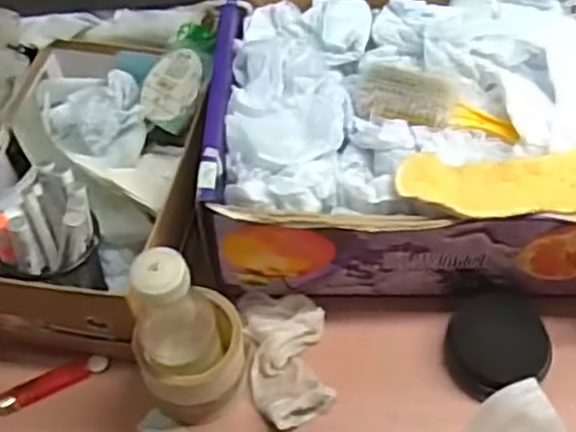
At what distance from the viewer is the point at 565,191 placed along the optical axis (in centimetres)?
61.6

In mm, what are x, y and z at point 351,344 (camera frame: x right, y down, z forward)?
(59, 120, 703)

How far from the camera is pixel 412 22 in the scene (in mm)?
765

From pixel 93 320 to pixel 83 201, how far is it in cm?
10.5

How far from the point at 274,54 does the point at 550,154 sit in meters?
0.284

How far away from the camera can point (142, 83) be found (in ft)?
2.636

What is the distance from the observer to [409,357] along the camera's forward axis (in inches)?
27.22

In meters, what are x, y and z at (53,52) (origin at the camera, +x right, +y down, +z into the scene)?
(-0.254, -0.177, 0.828)

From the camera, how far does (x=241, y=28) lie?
788mm

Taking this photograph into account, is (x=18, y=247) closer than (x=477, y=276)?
Yes

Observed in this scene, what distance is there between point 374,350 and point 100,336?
0.246 m

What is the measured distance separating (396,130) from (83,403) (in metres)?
0.372

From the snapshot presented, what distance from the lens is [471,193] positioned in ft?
2.072

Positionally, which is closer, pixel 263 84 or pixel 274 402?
pixel 274 402

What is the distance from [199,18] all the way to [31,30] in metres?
0.170

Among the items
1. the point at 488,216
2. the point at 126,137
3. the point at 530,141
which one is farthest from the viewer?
the point at 126,137

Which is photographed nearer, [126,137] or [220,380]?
[220,380]

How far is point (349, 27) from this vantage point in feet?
2.517

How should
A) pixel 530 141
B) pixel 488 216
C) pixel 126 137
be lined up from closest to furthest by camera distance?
pixel 488 216 → pixel 530 141 → pixel 126 137

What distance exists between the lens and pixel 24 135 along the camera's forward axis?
2.468ft

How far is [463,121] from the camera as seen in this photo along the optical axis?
0.702m

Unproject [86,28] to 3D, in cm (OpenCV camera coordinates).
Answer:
(-21.2, -19.8, 80.2)

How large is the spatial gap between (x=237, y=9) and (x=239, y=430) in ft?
1.351
